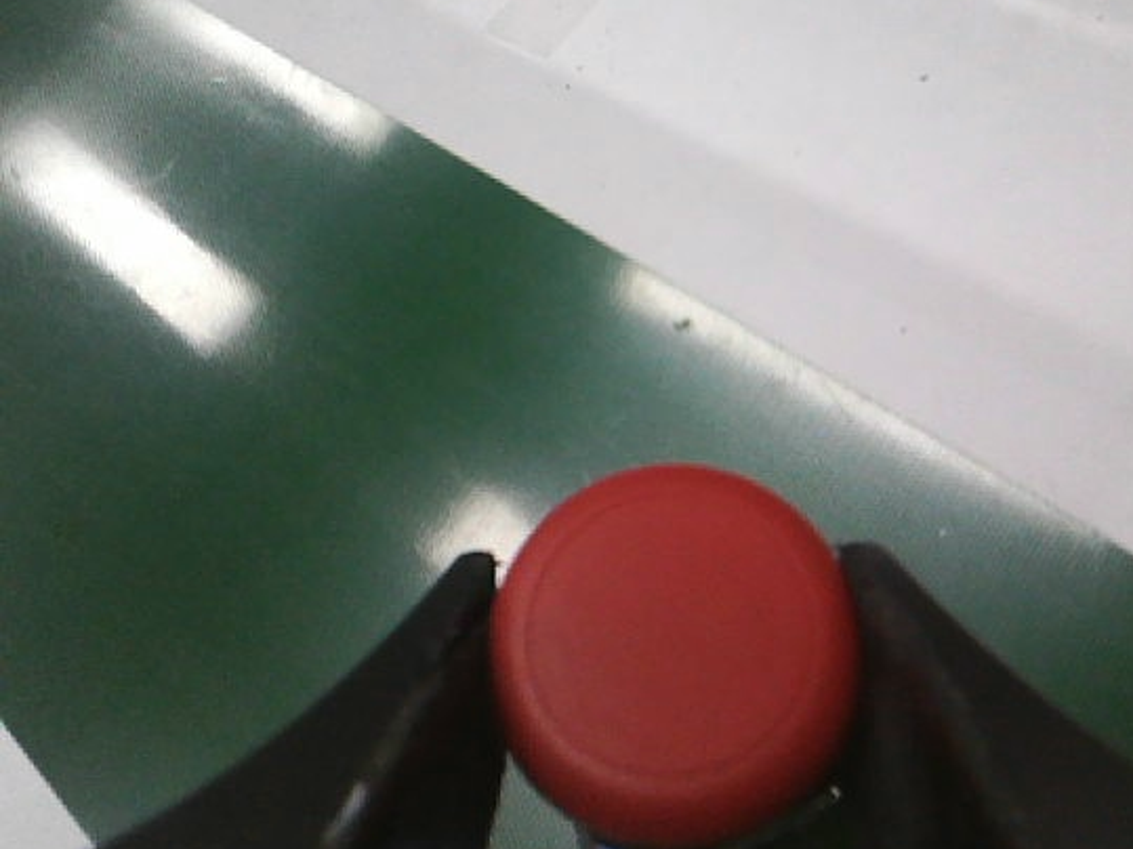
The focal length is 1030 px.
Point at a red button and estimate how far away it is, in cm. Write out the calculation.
Position in the image: (675, 652)
Edge pixels: (492, 656), (856, 656)
Apparent size = 856 − 492 = 364 px
Physical size ≈ 3.3 cm
Distance from the camera = focal length × physical size ÷ apparent size = 1030 × 3.3 ÷ 364 = 9.3 cm
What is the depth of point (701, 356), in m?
0.210
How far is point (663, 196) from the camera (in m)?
0.321
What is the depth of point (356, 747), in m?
0.076
